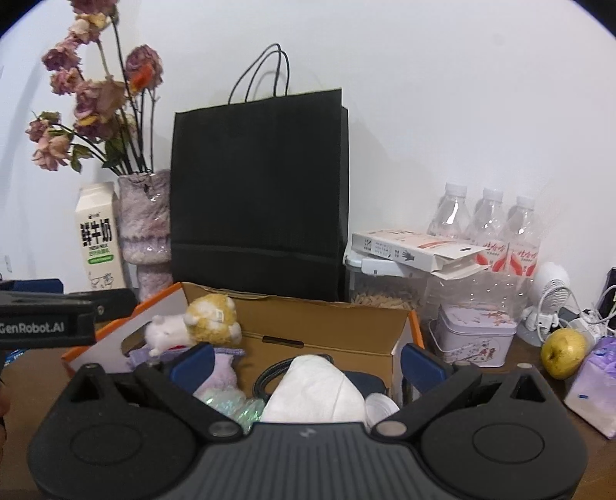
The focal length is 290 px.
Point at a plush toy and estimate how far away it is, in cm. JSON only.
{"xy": [210, 318], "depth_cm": 26.3}
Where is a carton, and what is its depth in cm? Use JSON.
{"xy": [447, 259], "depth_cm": 26.7}
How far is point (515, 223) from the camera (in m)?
0.35
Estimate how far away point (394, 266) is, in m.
0.32
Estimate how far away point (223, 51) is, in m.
0.38
